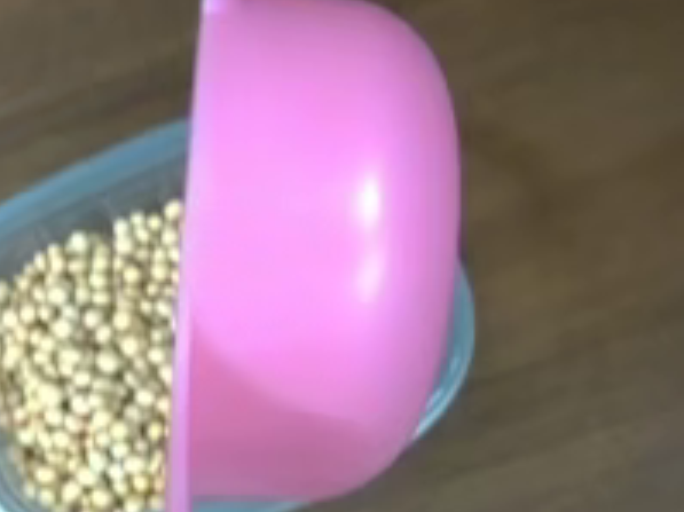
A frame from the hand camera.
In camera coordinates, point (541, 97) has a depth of 43.1 centimetres.
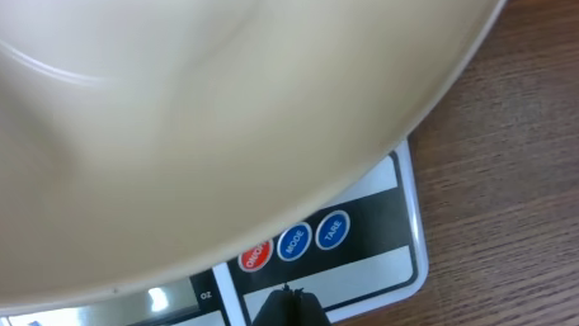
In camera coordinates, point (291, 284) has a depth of 15.0 centimetres.
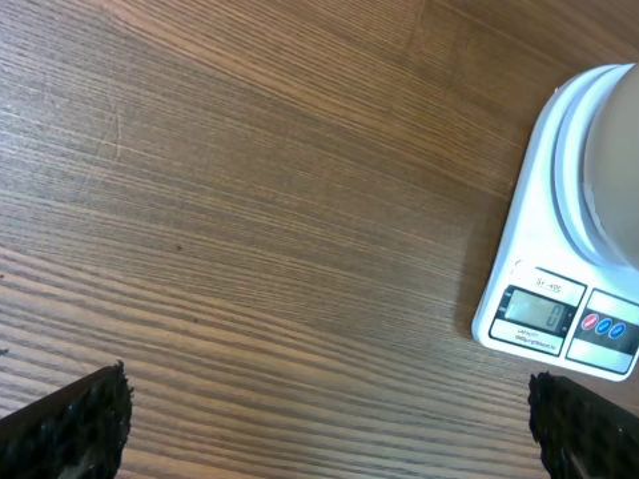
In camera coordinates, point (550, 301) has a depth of 28.6 centimetres.
